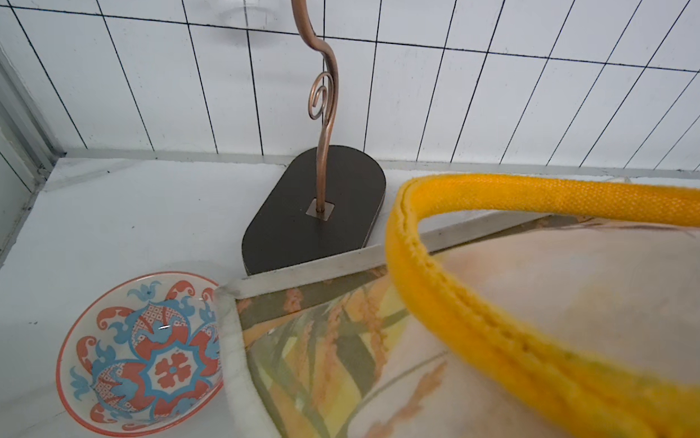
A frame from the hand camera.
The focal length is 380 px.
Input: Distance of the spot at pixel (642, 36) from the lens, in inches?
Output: roughly 17.2 in
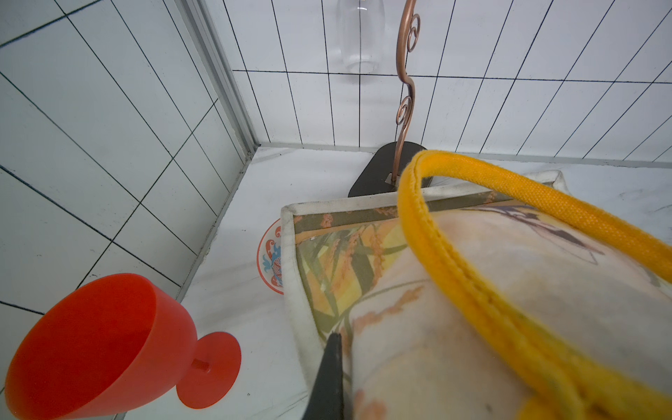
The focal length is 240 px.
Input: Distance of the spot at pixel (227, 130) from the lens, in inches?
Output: roughly 18.6 in
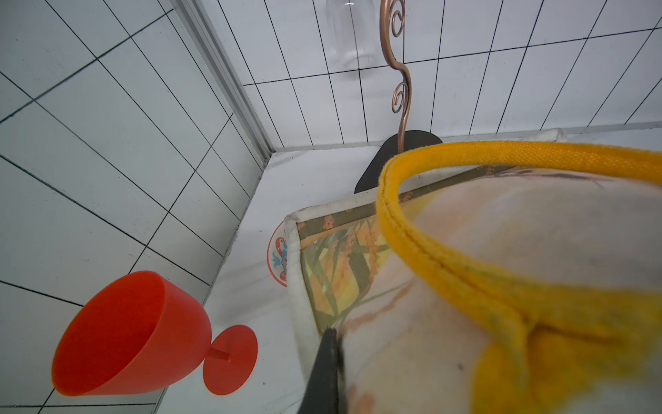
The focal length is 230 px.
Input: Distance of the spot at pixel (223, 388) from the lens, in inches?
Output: roughly 11.0 in
